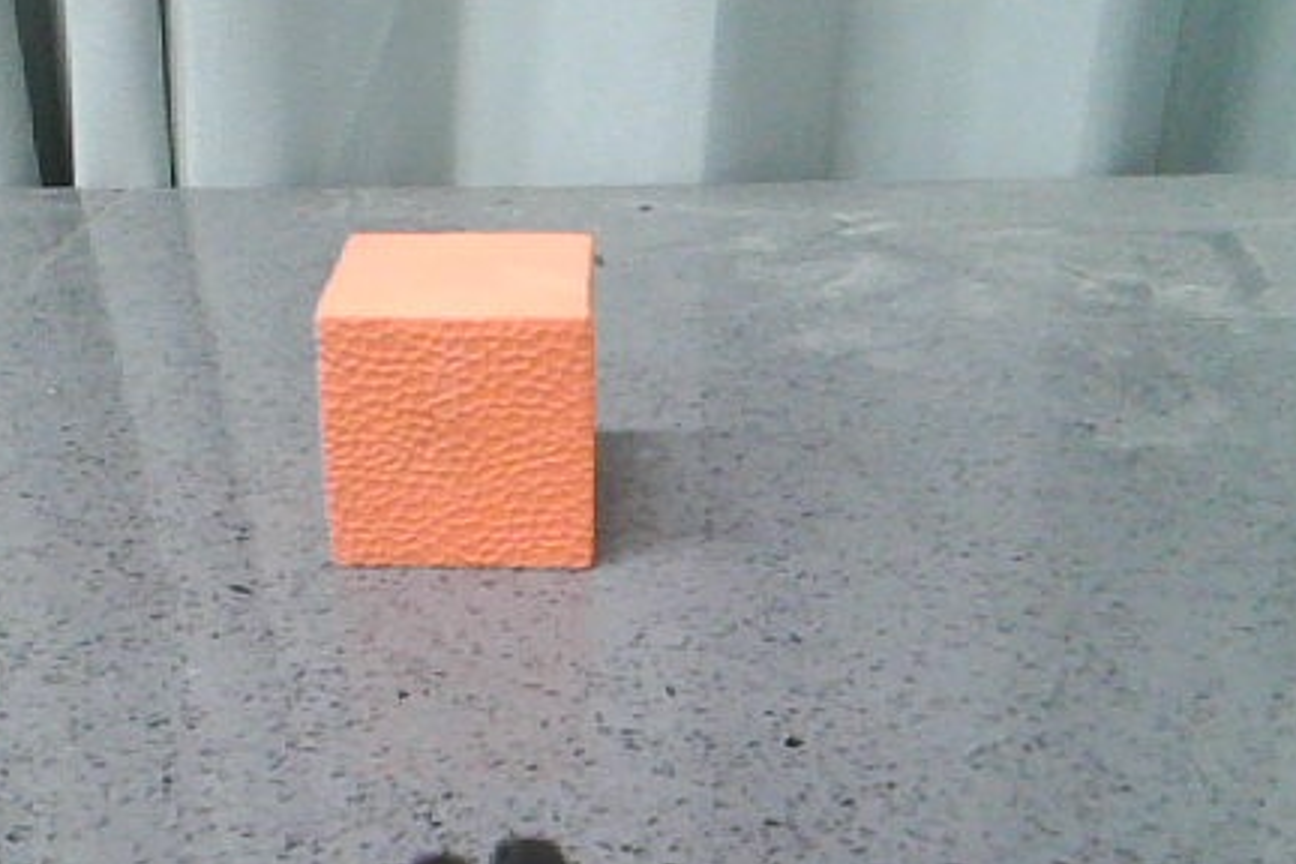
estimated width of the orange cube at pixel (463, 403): 2 in
